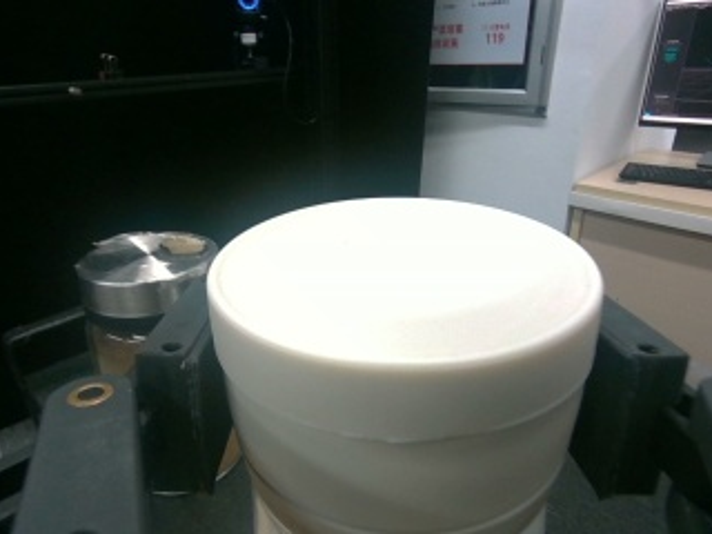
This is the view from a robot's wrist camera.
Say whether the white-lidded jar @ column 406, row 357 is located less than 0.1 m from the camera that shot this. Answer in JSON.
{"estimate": true}
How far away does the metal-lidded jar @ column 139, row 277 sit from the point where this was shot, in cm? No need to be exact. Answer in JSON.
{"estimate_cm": 18}
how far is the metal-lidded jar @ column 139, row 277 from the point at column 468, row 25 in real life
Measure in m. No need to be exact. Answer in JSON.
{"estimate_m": 1.39}
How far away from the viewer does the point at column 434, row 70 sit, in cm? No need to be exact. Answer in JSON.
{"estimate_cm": 145}
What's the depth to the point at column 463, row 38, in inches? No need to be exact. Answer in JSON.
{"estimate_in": 53}
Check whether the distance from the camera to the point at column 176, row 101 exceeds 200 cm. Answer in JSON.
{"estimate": false}
